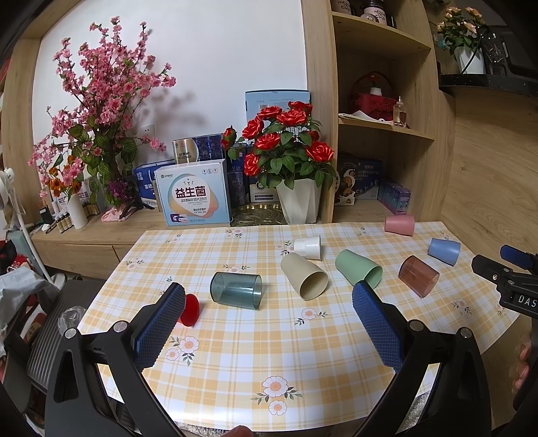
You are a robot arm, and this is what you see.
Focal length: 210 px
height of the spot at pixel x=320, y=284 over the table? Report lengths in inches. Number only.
0.7

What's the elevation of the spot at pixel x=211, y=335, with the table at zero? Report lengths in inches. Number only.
0.0

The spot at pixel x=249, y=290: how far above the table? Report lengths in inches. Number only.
2.4

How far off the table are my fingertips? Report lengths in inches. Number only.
9.8

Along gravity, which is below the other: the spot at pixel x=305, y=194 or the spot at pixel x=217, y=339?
spot at pixel x=217, y=339

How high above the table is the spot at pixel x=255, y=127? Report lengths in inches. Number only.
12.9

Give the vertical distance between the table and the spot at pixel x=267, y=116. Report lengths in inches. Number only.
14.1

